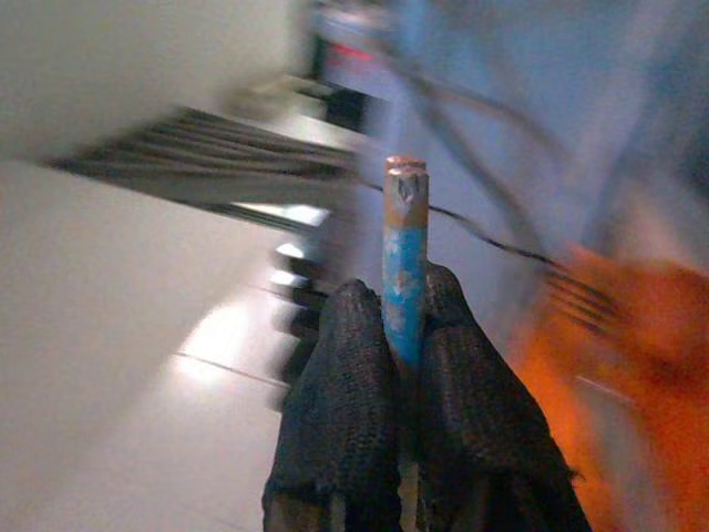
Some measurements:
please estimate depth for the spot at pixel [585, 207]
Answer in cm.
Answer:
41.4 cm
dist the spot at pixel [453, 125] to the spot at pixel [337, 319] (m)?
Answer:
0.380 m
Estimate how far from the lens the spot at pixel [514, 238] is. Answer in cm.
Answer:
44.8 cm
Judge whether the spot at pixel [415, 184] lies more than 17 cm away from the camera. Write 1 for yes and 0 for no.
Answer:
0
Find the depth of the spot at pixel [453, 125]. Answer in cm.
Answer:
41.6 cm
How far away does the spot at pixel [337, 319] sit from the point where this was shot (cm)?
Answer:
7.7 cm
